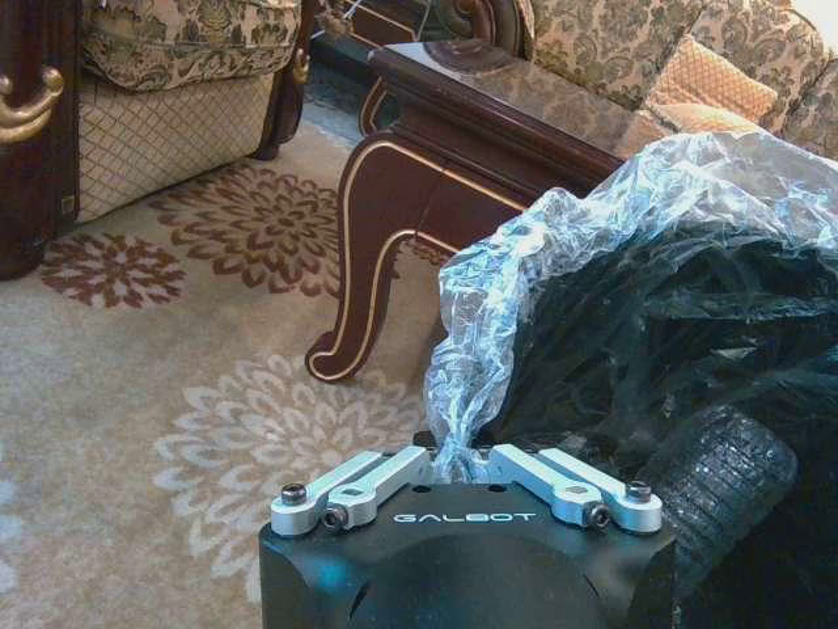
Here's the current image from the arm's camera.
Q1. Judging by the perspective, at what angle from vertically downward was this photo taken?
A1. about 58 deg

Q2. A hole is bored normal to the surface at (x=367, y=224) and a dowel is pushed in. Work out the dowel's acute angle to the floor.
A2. about 0 deg

